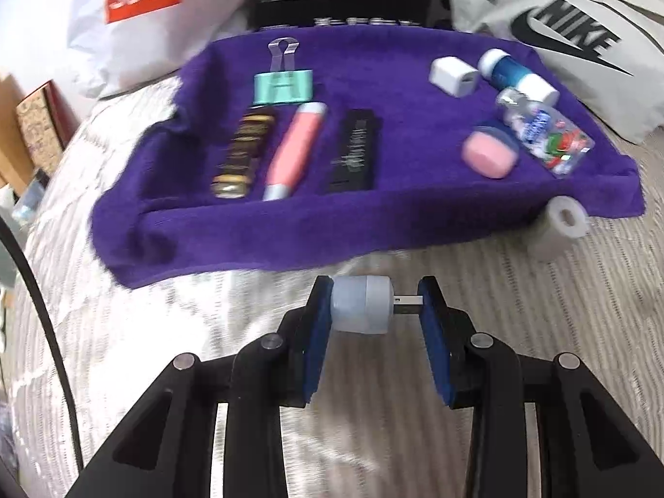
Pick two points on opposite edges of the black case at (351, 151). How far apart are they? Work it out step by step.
Physical size ~ 2.5 cm
Endpoints: (336, 149), (376, 155)
Size in the image = sqrt((376 - 336)**2 + (155 - 149)**2) = 40 px
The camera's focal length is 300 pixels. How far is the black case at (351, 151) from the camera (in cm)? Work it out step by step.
Depth = focal length * physical size / size in the image = 300 * 2.5 / 40 = 18.8 cm
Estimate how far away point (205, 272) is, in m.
0.14
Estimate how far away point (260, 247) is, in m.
0.13
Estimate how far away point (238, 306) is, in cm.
13.2
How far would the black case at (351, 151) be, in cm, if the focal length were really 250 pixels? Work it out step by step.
Depth = focal length * physical size / size in the image = 250 * 2.5 / 40 = 15.6 cm
